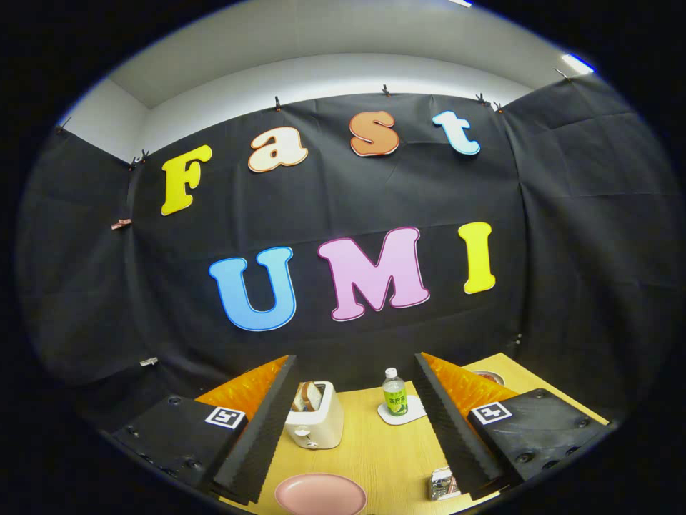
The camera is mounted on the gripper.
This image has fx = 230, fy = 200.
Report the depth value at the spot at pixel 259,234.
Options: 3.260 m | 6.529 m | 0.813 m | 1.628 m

0.813 m

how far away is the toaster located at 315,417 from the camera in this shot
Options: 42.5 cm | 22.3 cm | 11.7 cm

42.5 cm

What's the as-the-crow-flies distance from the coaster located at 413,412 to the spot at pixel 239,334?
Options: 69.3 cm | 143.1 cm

69.3 cm

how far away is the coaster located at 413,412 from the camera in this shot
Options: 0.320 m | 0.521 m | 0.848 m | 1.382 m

0.521 m

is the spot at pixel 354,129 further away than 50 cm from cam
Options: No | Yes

Yes

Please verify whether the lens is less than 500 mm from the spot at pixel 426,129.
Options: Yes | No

No

